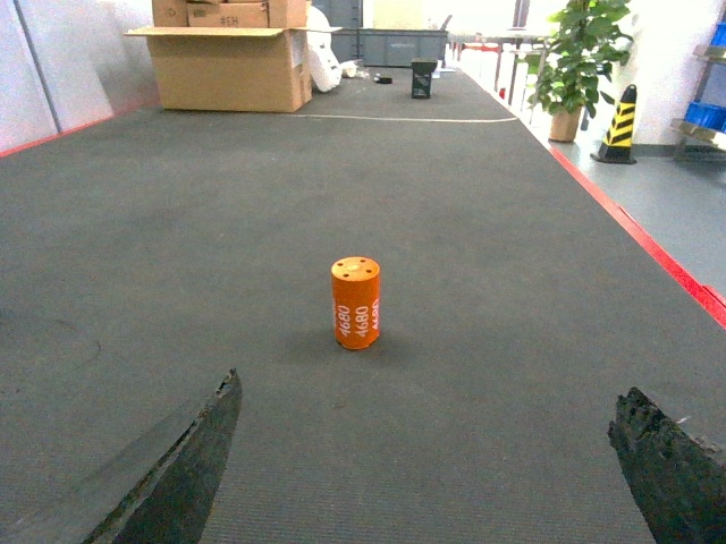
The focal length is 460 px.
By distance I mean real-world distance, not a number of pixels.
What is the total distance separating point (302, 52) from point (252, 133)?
0.488 metres

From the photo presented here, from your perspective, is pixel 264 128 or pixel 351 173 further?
pixel 264 128

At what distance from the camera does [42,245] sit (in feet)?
2.118

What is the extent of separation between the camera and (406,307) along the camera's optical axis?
51.2cm

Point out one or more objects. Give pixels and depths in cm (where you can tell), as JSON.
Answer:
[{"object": "potted plant", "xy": [573, 62]}, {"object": "orange cap", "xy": [357, 302], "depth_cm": 41.5}, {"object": "striped bollard", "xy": [618, 124]}]

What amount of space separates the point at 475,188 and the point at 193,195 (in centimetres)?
53.1

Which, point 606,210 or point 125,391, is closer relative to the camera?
point 125,391

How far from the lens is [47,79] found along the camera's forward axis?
1.200 m

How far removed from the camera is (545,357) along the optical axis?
440 mm

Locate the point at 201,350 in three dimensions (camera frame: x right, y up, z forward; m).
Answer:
(-0.164, -0.068, 0.445)

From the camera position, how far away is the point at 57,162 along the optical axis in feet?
3.295

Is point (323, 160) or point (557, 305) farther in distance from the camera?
point (323, 160)

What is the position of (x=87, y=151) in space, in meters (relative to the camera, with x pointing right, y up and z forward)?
(-0.672, 0.315, 1.079)

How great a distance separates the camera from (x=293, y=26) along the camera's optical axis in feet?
4.636

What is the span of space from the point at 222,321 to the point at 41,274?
0.918ft

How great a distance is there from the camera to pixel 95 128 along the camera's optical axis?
1.297 meters

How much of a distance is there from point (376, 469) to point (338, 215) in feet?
1.596

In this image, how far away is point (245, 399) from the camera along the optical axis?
0.390 m
